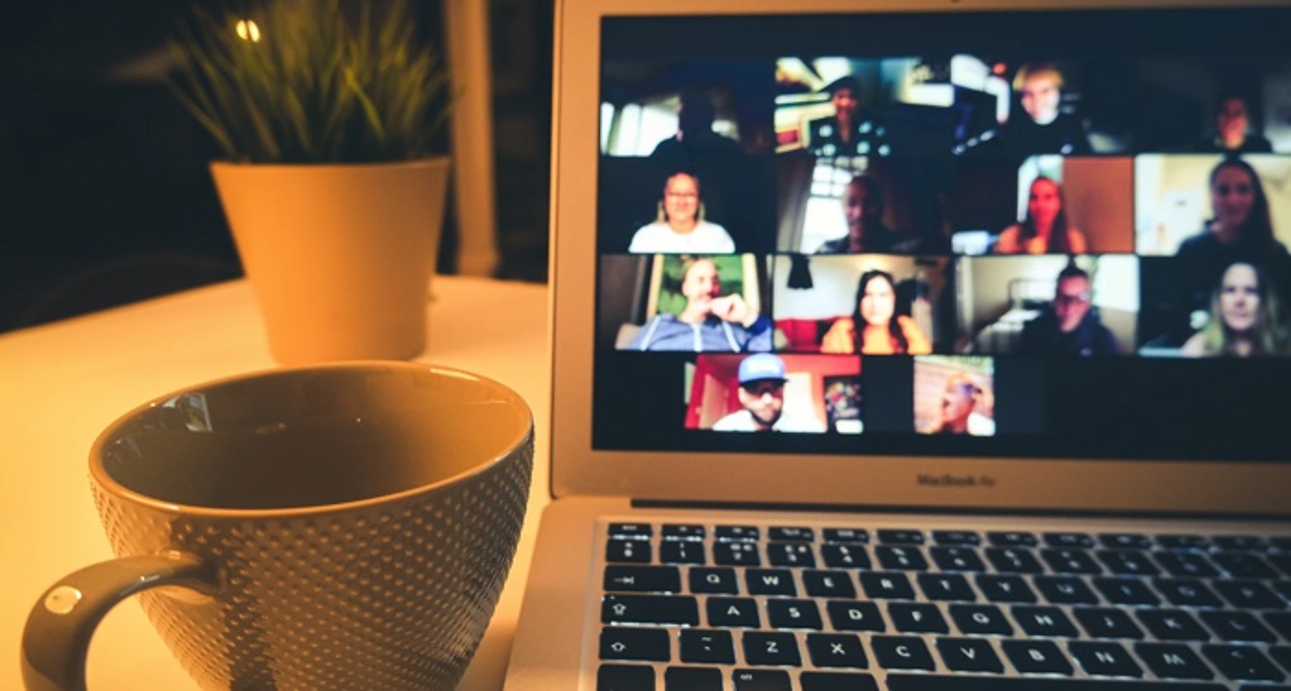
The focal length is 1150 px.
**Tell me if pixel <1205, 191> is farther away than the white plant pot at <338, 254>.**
No

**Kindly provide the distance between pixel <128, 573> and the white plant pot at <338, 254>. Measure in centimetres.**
~28.7 centimetres

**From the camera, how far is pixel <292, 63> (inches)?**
Around 21.0 inches.

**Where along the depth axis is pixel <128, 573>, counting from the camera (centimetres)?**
I'd say 28.4 centimetres.

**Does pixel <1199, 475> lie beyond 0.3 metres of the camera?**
Yes

